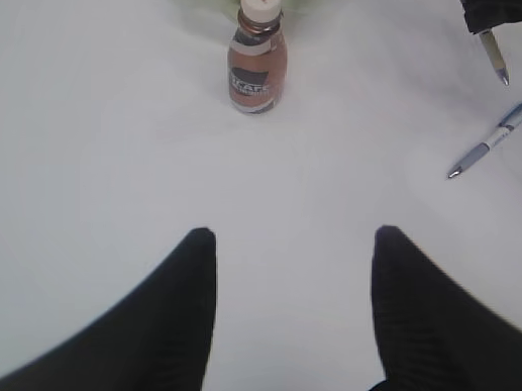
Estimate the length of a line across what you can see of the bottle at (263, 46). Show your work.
Actual size ≈ 4.9 cm
Opposite edges: (230, 46), (285, 46)
Size in pixels = 285 - 230 = 55 px
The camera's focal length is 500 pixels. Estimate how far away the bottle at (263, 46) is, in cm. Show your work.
Depth = focal length × actual size / size in pixels = 500 × 4.9 / 55 = 44.5 cm
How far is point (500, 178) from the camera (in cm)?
52.3
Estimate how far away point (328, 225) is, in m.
0.49
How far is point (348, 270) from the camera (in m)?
0.47
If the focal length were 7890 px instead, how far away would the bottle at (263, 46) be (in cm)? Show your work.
Depth = focal length × actual size / size in pixels = 7890 × 4.9 / 55 = 702.9 cm
